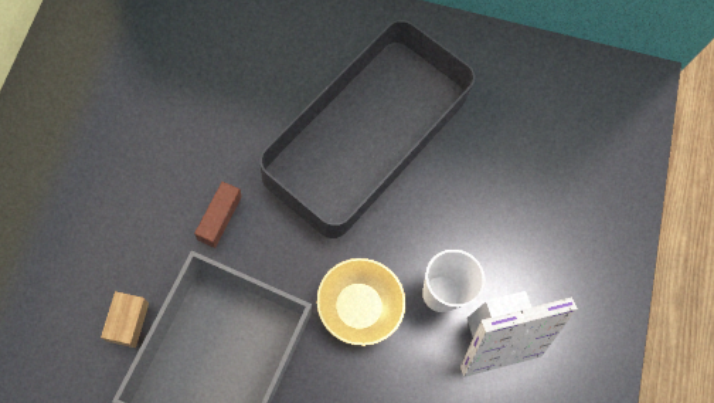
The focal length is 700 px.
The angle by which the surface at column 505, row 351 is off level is 78°.
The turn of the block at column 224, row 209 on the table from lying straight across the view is 67°.
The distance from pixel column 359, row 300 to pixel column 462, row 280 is 14.9 cm.
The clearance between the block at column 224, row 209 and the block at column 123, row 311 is 11.5 cm.
